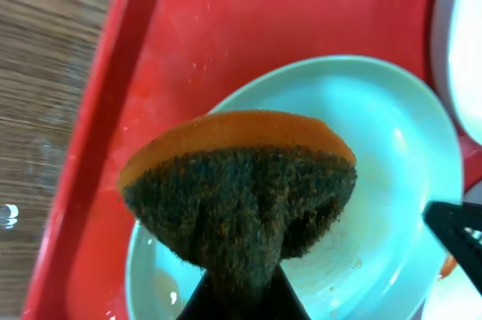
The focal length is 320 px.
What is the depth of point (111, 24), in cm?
10.6
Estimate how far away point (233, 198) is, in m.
0.065
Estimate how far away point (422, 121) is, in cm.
17.1
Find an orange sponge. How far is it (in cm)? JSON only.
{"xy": [241, 189], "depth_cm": 6.5}
